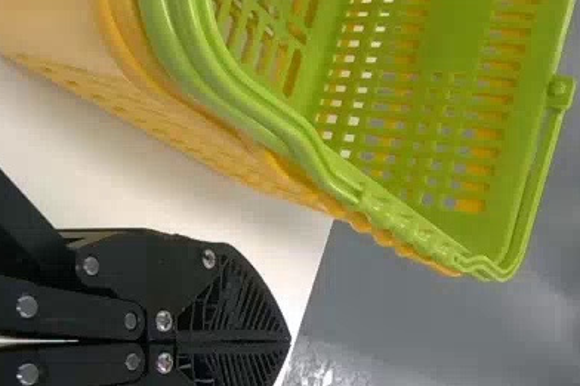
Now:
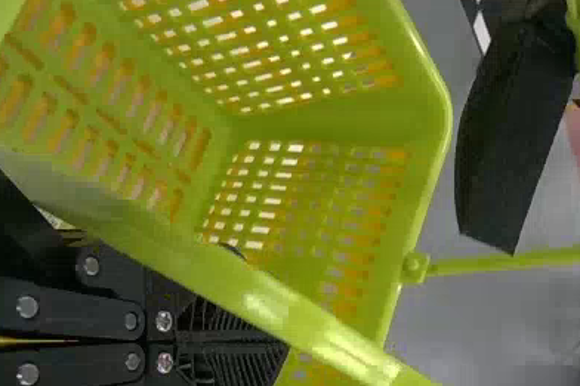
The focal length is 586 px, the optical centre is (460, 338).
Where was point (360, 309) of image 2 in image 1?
[542, 17]
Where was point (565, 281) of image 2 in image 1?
out of view
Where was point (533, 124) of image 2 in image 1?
out of view
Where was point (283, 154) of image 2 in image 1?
out of view
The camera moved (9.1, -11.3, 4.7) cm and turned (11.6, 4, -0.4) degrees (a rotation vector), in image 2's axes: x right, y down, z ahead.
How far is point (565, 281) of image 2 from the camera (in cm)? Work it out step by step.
Same point in image 1: out of view, so can't triangulate
Depth by eye ≈ 421.3 cm
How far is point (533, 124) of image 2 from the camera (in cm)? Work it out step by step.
Same point in image 1: out of view, so can't triangulate
Depth by eye ≈ 22.3 cm
